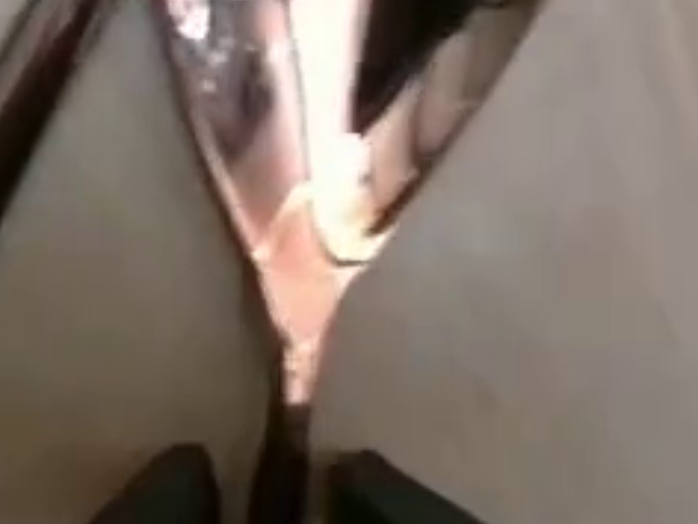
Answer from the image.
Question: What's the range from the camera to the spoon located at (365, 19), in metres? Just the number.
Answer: 0.087

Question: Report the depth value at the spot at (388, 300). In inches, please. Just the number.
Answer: 3.6

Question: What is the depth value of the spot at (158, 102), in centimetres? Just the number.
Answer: 8.2

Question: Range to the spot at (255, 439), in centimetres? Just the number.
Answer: 8.9

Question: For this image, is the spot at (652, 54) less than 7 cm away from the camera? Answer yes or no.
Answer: no

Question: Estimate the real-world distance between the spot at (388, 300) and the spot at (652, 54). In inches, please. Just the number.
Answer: 1.3

